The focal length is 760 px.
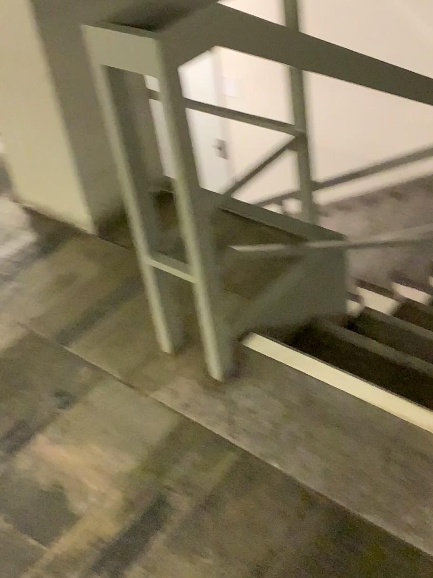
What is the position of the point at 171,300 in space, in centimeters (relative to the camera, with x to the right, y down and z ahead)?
(-12, 3, 210)

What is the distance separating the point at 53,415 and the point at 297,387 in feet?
1.97

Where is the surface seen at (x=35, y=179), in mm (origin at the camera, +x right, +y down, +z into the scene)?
(-611, -371, 2563)

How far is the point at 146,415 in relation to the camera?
6.16 ft

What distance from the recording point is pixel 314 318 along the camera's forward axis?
2341 millimetres

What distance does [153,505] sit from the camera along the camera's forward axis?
1.68 meters

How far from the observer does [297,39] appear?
5.82 feet

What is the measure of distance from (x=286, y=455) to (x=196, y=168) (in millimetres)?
942

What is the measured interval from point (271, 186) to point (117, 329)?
0.72 meters

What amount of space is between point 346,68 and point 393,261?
0.96 metres

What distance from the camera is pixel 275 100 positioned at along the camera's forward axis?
7.63 ft

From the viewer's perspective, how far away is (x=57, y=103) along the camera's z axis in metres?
2.28

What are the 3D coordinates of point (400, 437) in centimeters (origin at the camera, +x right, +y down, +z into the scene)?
(41, 33, 173)

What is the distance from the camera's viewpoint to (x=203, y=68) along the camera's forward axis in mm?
2279

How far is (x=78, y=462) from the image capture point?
5.89ft

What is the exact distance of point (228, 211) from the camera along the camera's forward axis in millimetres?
2174
